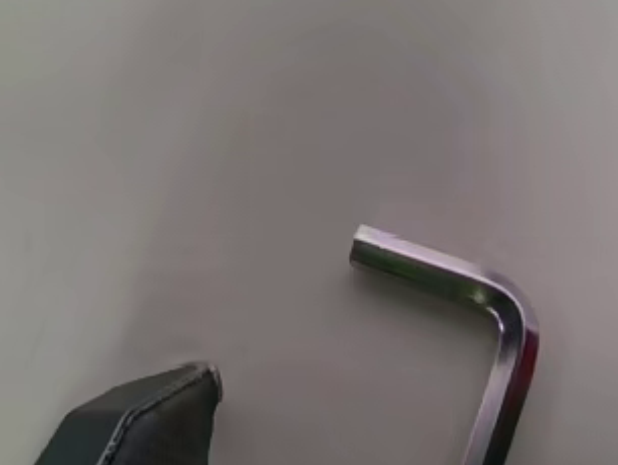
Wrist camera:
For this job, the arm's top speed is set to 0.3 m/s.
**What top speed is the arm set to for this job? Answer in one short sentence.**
The arm's top speed is set to 0.3 m/s.

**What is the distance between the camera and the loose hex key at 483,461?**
~0.097m

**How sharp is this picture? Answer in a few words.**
Slightly soft and blurry

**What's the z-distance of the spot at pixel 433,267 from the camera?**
~0.106m

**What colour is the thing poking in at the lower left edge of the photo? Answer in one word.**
Black

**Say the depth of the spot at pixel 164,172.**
~0.117m

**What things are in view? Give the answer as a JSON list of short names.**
["hex key", "gripper finger", "plain flat surface"]

